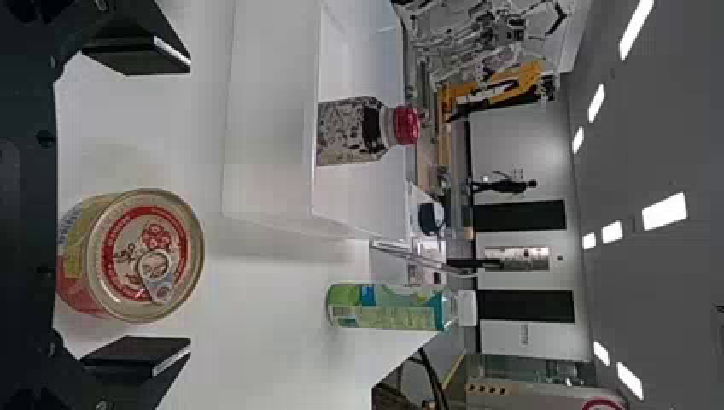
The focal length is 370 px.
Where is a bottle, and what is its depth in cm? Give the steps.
Position in the image: (362, 127)
Edges: (364, 96), (369, 161)
Apparent size = sqrt((369 - 364)^2 + (161 - 96)^2) = 65 px
Real size ≈ 6.4 cm
Depth = focal length * real size / apparent size = 370 * 6.4 / 65 = 36.4 cm
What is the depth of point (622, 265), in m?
5.241
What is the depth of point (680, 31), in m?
3.543
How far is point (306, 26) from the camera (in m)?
0.291
